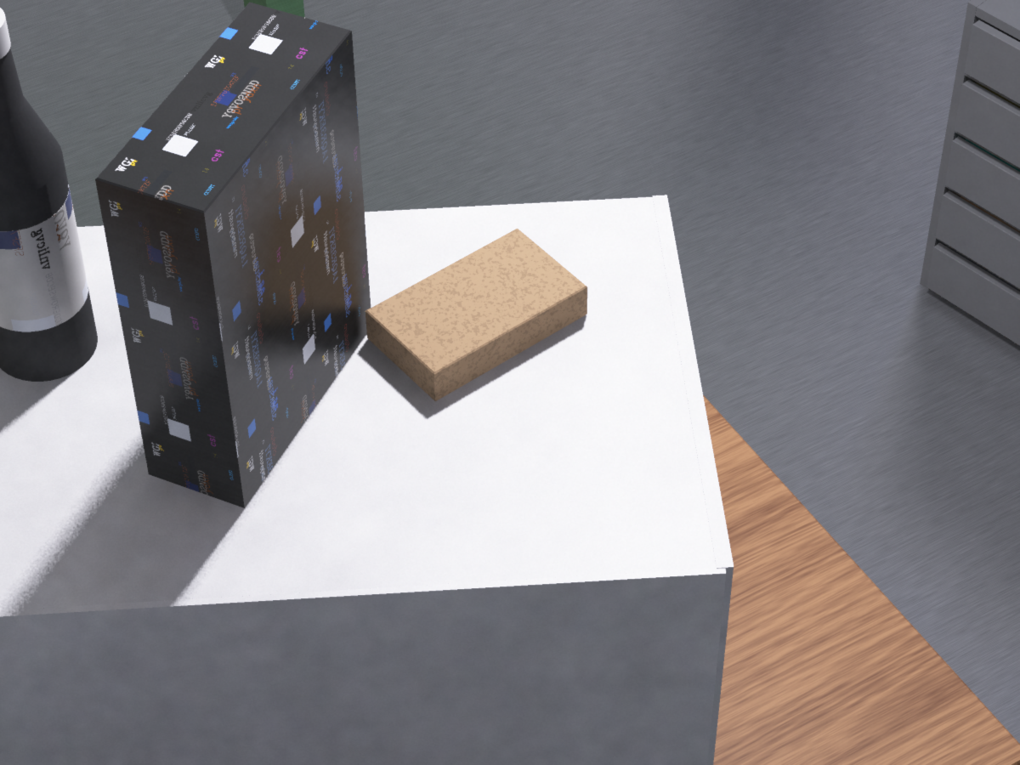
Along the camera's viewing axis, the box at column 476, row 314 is 1.3 meters out.
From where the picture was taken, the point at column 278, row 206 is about 1.1 meters away.
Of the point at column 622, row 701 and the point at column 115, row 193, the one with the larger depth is the point at column 622, row 701.
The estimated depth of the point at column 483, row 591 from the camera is 1.2 meters.
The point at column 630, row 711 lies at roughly 1.3 meters from the camera.
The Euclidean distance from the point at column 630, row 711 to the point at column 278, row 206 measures 0.4 meters.
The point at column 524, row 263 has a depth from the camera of 1.3 meters.
